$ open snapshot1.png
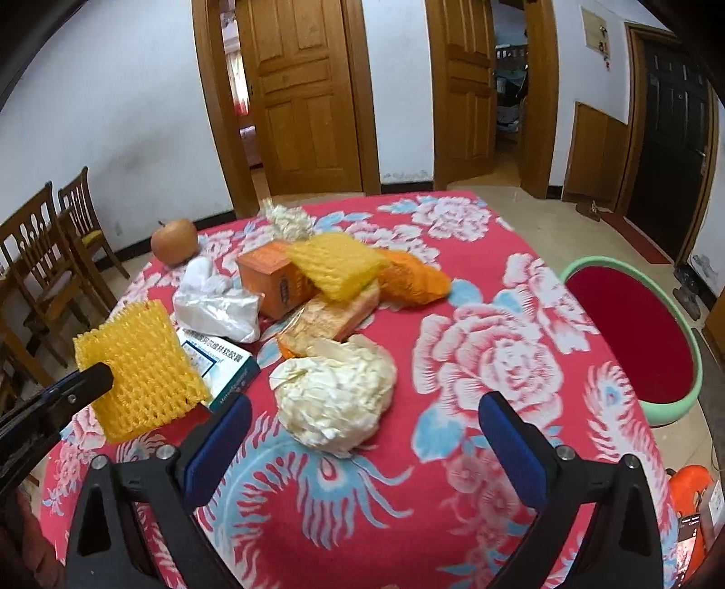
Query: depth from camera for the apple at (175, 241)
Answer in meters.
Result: 0.299m.
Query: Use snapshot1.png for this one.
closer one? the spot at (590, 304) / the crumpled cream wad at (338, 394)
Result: The crumpled cream wad at (338, 394).
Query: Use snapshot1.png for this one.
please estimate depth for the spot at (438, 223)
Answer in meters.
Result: 0.325m.
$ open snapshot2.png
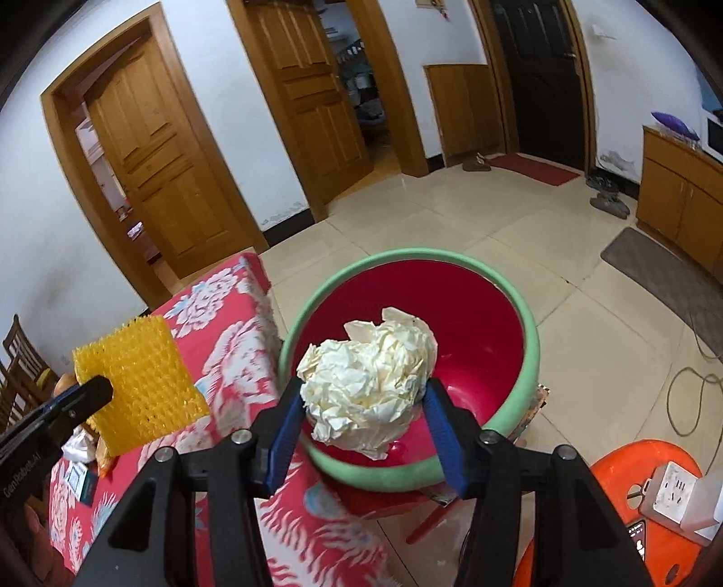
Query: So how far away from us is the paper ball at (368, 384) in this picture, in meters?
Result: 0.095m.
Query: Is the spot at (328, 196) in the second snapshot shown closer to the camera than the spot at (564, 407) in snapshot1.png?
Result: No.
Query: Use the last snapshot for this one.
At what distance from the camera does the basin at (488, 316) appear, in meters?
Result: 0.275m.
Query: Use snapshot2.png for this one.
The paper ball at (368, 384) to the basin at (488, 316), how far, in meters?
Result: 0.224m.
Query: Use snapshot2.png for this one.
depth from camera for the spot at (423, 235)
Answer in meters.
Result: 1.323m.
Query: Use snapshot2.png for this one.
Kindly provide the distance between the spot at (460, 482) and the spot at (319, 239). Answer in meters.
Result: 1.645m.
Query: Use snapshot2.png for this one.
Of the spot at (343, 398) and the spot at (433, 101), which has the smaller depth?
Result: The spot at (343, 398).
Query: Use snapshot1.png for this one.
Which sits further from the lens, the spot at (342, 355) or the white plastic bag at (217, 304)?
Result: The white plastic bag at (217, 304).
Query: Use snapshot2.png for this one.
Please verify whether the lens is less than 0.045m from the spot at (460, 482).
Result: No.
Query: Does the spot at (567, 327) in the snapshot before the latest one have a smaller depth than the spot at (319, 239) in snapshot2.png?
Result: Yes.
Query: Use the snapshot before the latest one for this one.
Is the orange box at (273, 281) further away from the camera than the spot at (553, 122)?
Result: No.
